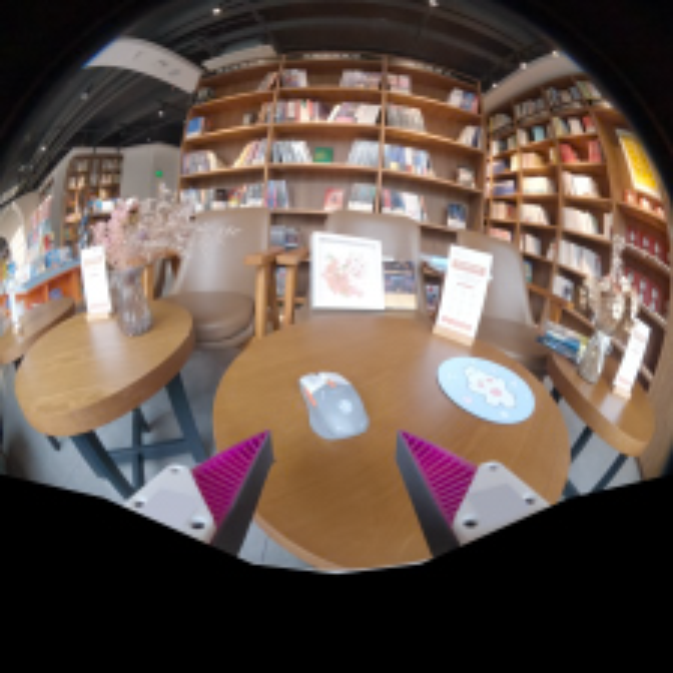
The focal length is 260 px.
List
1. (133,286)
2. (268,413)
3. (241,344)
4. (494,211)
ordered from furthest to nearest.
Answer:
(494,211)
(241,344)
(133,286)
(268,413)

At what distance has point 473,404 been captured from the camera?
36.3 cm

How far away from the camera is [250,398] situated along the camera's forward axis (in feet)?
1.139

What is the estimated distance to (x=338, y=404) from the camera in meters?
0.301

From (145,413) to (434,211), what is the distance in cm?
246.1

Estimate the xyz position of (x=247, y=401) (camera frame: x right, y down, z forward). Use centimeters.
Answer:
(-12.2, 9.0, 34.1)

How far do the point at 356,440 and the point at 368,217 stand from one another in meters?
1.072

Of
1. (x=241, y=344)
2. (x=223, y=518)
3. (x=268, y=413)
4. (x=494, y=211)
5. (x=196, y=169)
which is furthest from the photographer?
(x=494, y=211)

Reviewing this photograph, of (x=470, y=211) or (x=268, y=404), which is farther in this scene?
(x=470, y=211)

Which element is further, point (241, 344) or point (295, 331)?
point (241, 344)

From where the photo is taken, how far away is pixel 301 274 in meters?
2.078

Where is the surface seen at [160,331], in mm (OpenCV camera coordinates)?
(-385, -7, 483)

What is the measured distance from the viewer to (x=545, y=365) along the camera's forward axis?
0.753 metres

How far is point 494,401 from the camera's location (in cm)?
36.9

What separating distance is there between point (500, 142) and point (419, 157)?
7.504 ft

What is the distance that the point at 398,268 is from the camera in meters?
1.070

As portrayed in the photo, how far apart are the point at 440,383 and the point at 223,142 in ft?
8.300

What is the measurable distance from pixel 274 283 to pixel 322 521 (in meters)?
1.274

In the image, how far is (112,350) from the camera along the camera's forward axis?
0.386 meters

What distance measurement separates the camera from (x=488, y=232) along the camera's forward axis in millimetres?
3229

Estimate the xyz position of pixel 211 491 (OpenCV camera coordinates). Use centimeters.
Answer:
(-5.1, 6.4, 8.5)

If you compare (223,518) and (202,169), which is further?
(202,169)

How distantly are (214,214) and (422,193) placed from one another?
167.2 cm
